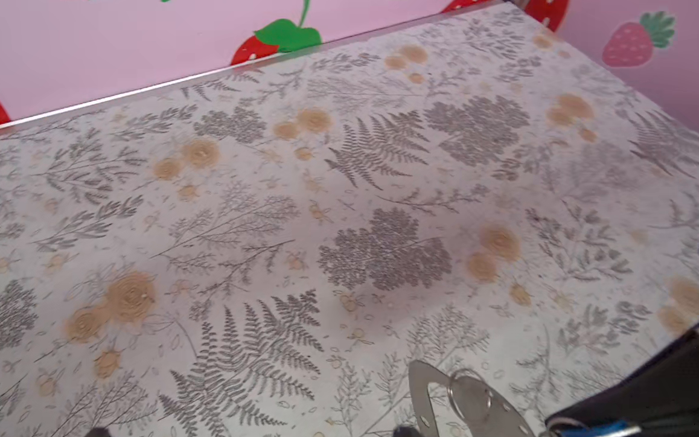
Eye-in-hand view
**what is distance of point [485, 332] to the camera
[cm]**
Roughly 39.9cm from the viewpoint.

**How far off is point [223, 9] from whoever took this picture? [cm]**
The depth is 48.9cm.

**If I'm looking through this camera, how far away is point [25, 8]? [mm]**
Somewhere near 346mm.

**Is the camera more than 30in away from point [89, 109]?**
no

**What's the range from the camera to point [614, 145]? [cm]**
The depth is 60.4cm.

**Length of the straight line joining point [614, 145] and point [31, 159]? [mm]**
About 700mm, straight-line.

